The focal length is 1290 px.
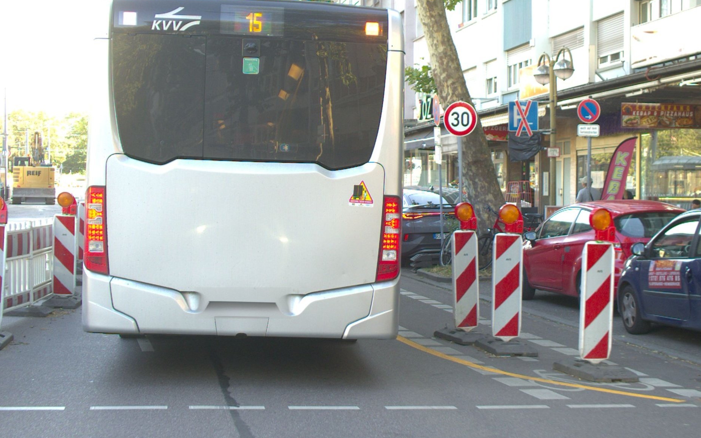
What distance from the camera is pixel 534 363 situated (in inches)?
480

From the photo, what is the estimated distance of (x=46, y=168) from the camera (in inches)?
3058

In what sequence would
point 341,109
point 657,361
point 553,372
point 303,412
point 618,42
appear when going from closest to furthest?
point 303,412, point 341,109, point 553,372, point 657,361, point 618,42

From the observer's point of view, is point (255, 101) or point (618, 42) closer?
point (255, 101)

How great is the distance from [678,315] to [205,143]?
6149 mm

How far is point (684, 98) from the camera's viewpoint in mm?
25857

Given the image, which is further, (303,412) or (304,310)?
(304,310)

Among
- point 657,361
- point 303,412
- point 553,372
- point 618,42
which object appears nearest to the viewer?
point 303,412

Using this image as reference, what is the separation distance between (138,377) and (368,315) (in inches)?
82.7

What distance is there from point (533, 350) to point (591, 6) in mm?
22777

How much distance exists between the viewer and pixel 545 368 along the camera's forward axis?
11.9 meters

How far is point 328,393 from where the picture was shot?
33.0ft

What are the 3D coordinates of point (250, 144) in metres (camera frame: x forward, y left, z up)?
(9.76, 0.75, 0.56)

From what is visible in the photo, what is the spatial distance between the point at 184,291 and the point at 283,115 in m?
1.52

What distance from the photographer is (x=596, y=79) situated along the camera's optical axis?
90.8 ft

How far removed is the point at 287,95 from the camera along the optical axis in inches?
384

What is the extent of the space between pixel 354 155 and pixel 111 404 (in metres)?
2.58

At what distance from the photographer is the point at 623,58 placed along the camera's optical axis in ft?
105

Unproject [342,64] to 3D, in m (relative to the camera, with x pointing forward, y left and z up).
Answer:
(9.82, 0.06, 1.17)

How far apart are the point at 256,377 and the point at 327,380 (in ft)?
2.02

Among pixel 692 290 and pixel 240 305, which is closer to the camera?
pixel 240 305

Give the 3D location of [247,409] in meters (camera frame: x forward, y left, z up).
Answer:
(9.41, 0.75, -1.37)

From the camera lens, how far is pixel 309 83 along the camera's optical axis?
981 cm
